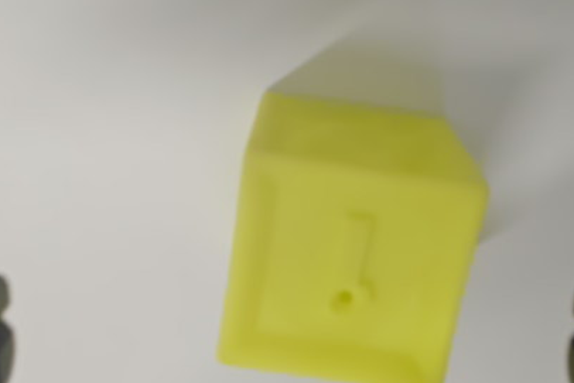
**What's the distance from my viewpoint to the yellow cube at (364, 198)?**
Seen from the camera, the yellow cube at (364, 198) lies at a depth of 16 centimeters.

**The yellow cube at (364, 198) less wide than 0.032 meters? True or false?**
false

